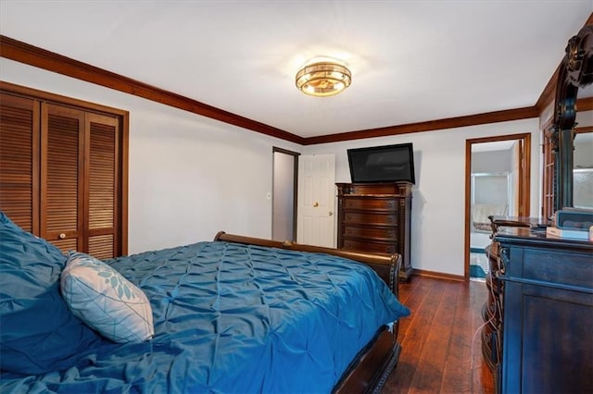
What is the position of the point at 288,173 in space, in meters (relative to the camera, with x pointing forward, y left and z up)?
(5.79, 0.16, 0.49)

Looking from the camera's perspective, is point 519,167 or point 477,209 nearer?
point 519,167

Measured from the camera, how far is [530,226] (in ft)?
6.06

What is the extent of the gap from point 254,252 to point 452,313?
85.7 inches

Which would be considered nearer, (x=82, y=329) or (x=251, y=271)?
(x=82, y=329)

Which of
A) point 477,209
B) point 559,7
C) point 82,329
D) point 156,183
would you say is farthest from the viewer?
point 477,209

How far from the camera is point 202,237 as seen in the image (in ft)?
11.9

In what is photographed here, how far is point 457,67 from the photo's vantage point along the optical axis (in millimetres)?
2422

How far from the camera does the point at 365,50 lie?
2.17 m

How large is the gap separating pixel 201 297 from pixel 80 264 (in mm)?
501

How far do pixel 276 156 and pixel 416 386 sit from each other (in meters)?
4.55

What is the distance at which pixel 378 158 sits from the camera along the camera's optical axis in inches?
176

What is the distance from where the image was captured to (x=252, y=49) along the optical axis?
2193mm

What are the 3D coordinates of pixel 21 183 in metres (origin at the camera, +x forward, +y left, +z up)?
(2.22, 2.18, 0.11)

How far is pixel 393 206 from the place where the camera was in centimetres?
399

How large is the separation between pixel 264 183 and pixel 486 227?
5.51 metres

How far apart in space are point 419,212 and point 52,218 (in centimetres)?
443

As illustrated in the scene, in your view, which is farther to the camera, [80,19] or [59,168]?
[59,168]

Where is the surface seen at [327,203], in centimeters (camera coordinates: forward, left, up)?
(505, -56, -11)

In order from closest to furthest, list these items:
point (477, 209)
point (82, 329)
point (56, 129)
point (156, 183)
point (82, 329)
point (56, 129)
point (156, 183)
point (477, 209)

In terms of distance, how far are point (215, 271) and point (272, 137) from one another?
11.1 feet

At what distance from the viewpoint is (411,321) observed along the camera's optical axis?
107 inches

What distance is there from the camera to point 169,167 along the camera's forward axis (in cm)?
322
